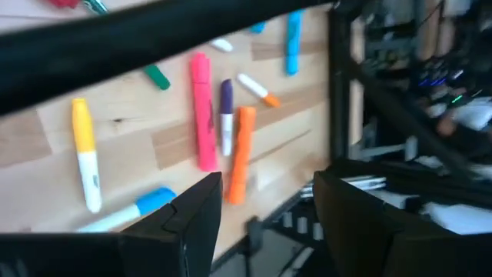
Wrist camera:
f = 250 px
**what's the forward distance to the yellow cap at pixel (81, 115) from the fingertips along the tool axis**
0.077 meters

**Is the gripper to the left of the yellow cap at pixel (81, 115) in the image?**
nope

